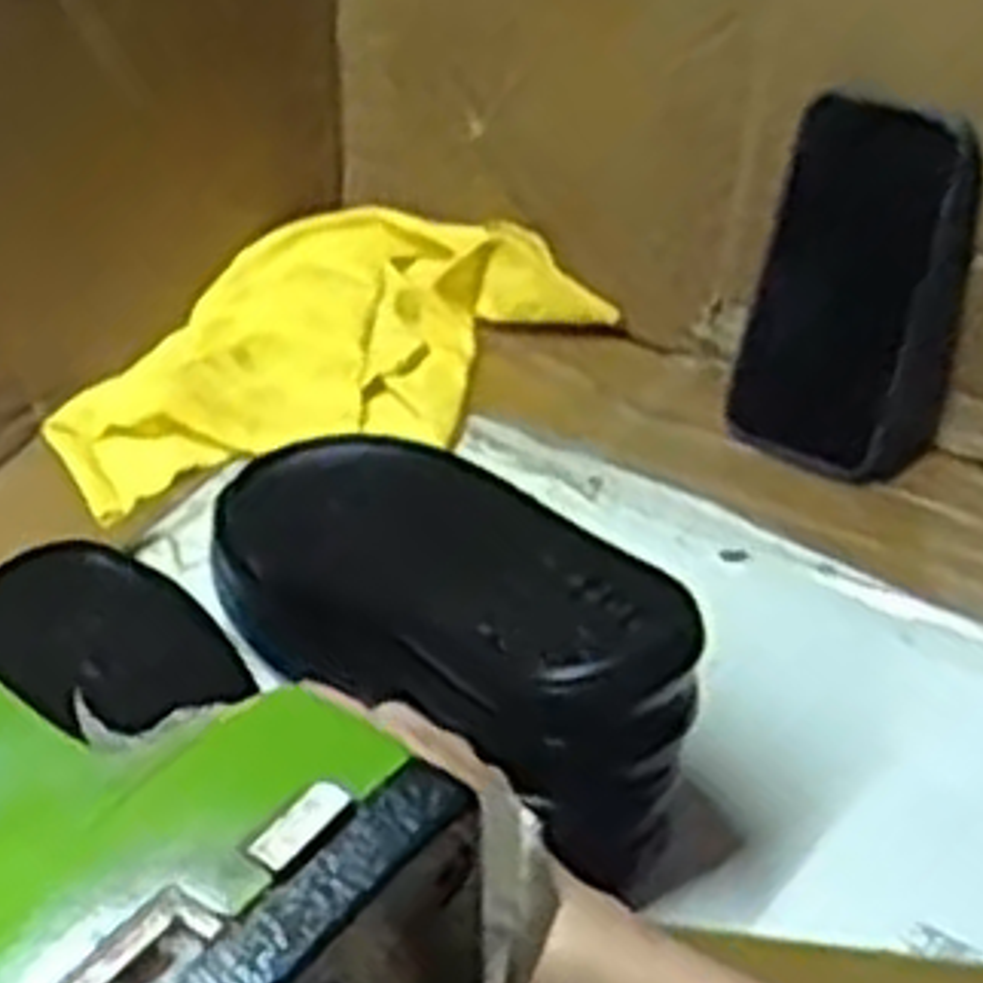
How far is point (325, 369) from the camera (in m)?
0.92
